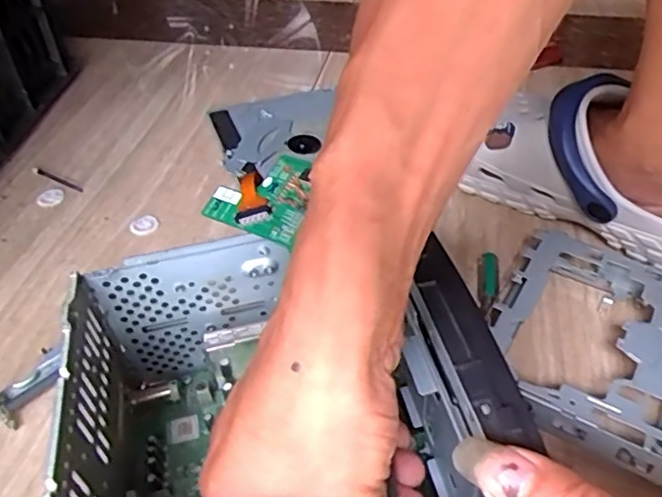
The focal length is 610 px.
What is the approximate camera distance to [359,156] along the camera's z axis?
0.679ft

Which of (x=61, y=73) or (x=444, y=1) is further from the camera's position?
(x=61, y=73)

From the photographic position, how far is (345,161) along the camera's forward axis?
0.207 m

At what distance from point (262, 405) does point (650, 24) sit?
27.9cm

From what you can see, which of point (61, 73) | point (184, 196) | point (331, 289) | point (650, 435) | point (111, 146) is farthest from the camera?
point (61, 73)

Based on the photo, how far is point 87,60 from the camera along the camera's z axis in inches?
27.65

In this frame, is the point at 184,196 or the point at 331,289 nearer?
the point at 331,289

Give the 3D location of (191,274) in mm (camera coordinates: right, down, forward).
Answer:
(-72, 14, 321)

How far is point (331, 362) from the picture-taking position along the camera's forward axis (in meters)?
0.203

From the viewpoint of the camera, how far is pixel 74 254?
46.9 cm

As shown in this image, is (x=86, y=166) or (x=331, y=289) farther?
(x=86, y=166)

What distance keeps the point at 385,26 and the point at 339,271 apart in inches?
3.44

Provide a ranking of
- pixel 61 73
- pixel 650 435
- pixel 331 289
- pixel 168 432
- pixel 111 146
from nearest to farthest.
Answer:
pixel 331 289 → pixel 650 435 → pixel 168 432 → pixel 111 146 → pixel 61 73

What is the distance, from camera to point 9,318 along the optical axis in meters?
0.426

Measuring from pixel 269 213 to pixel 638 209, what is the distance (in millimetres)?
258

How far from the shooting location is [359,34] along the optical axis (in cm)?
22.1

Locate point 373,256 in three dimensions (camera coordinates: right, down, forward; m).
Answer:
(0.015, 0.003, 0.207)

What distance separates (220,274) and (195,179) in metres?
0.227

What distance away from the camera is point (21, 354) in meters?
0.400

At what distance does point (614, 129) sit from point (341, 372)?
0.891ft

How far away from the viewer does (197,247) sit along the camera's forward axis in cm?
31.1

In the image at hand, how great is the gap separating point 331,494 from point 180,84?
0.547 meters

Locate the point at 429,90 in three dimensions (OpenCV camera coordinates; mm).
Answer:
(35, -55, 213)
